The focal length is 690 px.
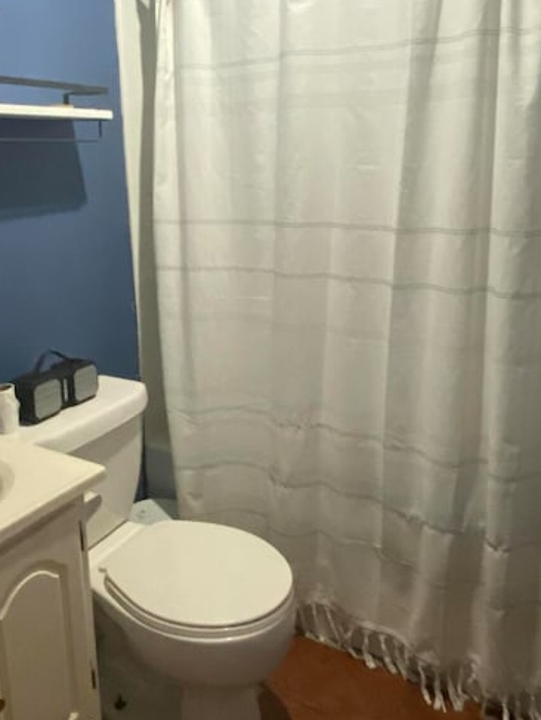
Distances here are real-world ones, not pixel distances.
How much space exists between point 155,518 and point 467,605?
864mm

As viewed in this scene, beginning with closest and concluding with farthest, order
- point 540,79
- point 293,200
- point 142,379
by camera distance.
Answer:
1. point 540,79
2. point 293,200
3. point 142,379

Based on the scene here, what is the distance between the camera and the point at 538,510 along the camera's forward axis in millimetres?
1731

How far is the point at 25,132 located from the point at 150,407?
0.99m

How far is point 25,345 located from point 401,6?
1194mm

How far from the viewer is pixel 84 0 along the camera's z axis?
1706 mm

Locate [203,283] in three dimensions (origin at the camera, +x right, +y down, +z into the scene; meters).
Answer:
(-0.19, -0.22, 1.92)

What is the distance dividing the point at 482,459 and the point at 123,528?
906 millimetres

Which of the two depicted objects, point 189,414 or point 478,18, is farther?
point 189,414

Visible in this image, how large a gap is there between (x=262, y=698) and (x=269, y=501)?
50 centimetres

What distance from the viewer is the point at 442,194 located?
1.58m

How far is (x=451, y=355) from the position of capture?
164 cm

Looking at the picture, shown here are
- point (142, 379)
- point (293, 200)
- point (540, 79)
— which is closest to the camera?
point (540, 79)

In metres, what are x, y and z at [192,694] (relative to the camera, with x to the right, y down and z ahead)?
(-0.18, 0.75, 1.60)

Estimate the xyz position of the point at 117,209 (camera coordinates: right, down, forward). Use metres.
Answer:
(-0.44, -0.44, 1.94)

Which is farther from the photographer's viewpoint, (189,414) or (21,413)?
(189,414)

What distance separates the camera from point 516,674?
1838 millimetres

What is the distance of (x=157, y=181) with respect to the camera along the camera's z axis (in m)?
1.87

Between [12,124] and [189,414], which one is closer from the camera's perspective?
[12,124]

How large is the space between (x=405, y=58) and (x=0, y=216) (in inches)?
39.6

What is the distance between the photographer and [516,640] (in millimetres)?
1824

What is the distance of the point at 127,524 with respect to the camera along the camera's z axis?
1.81m

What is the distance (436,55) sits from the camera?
5.03 ft
